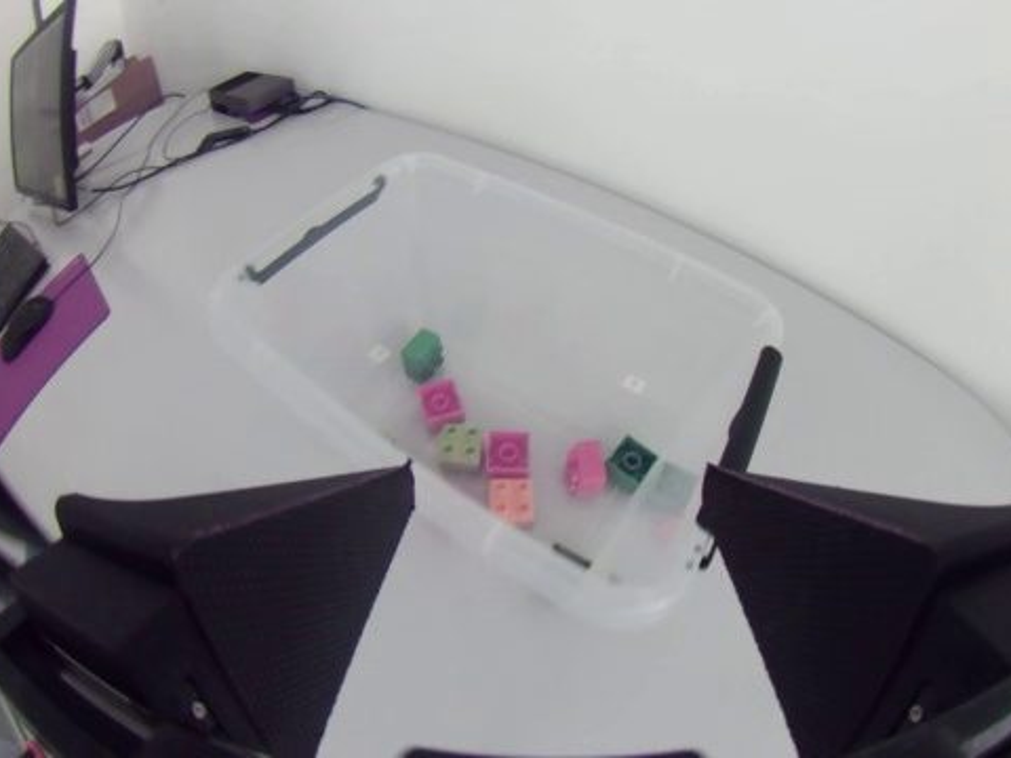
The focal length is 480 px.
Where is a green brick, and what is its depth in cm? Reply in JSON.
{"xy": [632, 460], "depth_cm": 35.5}
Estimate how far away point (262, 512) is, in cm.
5.2
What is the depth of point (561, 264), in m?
0.306
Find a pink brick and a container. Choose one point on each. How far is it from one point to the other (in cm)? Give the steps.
Pink brick: pixel (586, 466), depth ≈ 33.4 cm
Container: pixel (605, 337), depth ≈ 32.2 cm
Offset across the image ≈ 9.1 cm
Depth offset = 33.4 - 32.2 = 1.2 cm
Total distance = sqrt(offset across the image^2 + depth offset^2) = sqrt(9.1^2 + 1.2^2) = 9.2 cm
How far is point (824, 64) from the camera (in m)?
0.374
